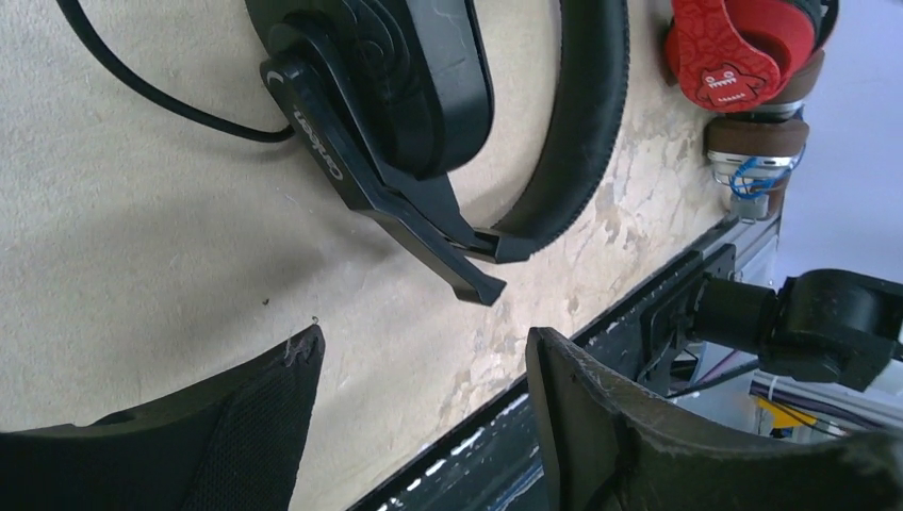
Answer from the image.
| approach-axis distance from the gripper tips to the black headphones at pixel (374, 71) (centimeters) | 4 |
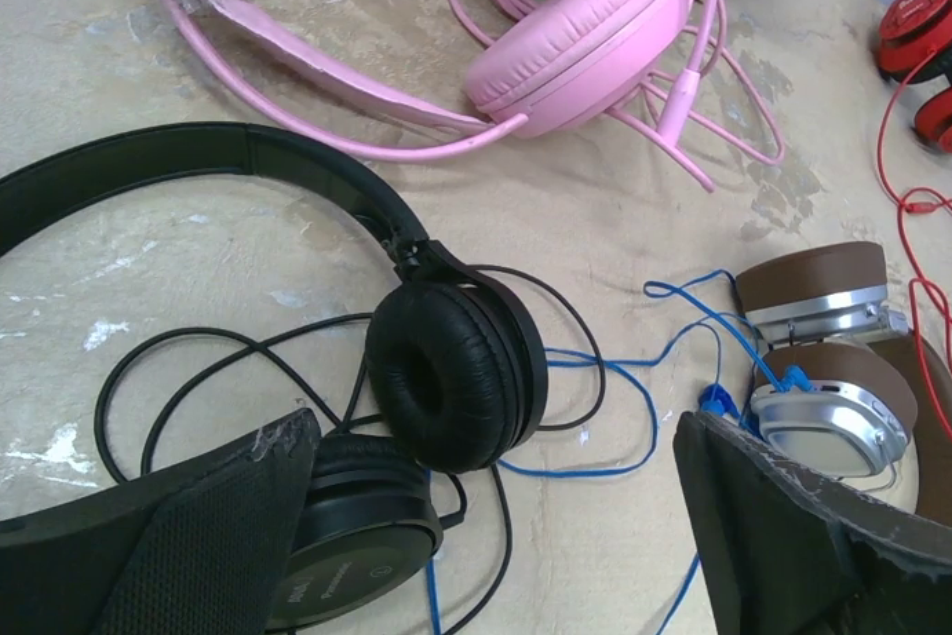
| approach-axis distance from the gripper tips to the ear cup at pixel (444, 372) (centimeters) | 3 |
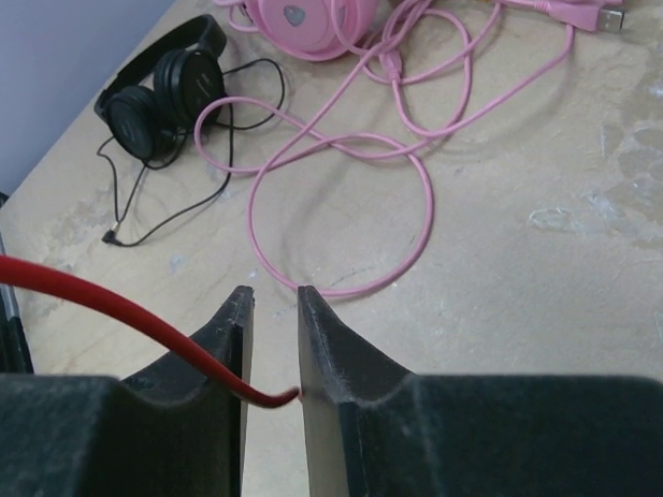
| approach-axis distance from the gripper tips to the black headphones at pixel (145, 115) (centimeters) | 27 |
